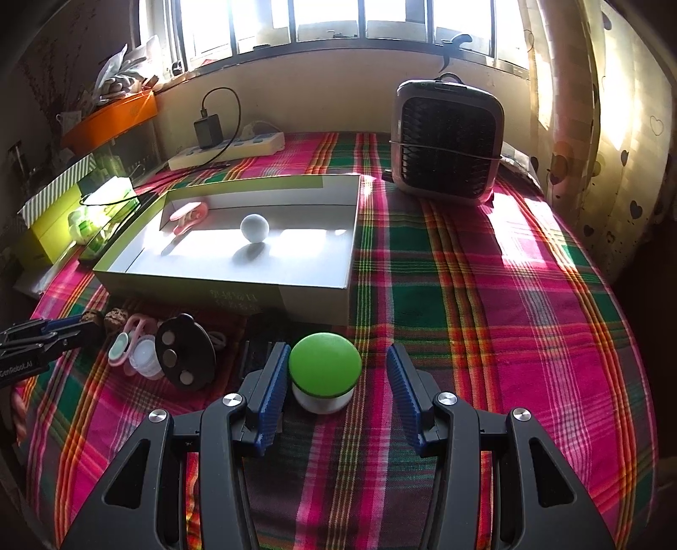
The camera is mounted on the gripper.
The camera sees the point at (x=436, y=147) at a depth of 22cm.
The point at (x=313, y=129) has a depth from the camera of 49cm.
From the viewpoint of this photo, the point at (x=317, y=303) is 15cm away.
Between the point at (x=438, y=361) and the point at (x=317, y=303), the distance is 8cm.
The camera is separated from the point at (x=411, y=92) by 19cm.
